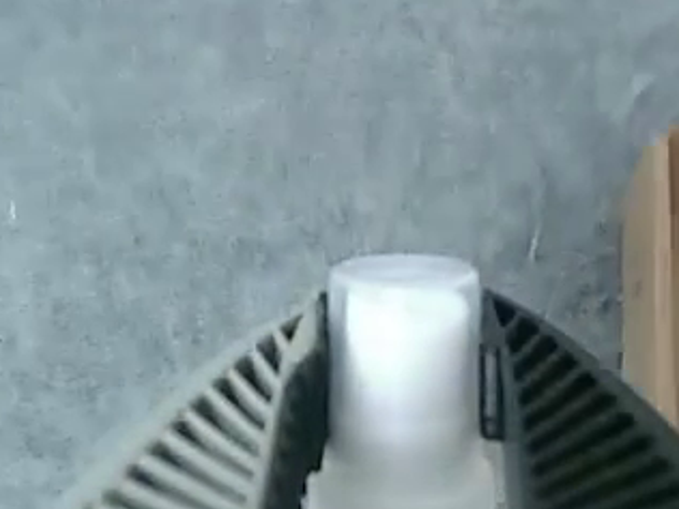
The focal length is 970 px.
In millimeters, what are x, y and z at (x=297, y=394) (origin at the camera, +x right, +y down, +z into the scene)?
(-5, 17, 118)

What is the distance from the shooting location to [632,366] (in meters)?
0.34

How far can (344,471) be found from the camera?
5.12 inches

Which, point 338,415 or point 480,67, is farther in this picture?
point 480,67

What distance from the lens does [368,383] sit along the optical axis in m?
0.13

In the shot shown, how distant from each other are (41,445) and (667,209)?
24.5cm

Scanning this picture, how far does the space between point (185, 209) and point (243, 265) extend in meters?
0.04

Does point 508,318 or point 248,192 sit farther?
point 248,192

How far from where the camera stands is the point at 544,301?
0.39 meters

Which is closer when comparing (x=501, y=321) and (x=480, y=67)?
(x=501, y=321)

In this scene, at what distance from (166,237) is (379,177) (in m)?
0.09

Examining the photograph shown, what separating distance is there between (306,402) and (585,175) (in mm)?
315

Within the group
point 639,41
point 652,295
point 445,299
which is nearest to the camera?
point 445,299

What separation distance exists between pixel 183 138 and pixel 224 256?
6.1 cm

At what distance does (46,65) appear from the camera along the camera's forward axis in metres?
0.45

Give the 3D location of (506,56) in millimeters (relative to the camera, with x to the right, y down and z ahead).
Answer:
(77, -92, 442)

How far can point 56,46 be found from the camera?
0.46 meters

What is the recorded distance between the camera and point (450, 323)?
0.407ft

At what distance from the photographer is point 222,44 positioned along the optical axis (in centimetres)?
45.2

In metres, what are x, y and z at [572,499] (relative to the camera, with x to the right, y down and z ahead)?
(0.023, 0.025, 0.095)

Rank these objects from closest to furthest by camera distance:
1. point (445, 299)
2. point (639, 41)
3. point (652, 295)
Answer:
point (445, 299)
point (652, 295)
point (639, 41)

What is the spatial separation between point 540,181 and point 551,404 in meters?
0.31

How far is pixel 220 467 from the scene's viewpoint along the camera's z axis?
10.3 cm
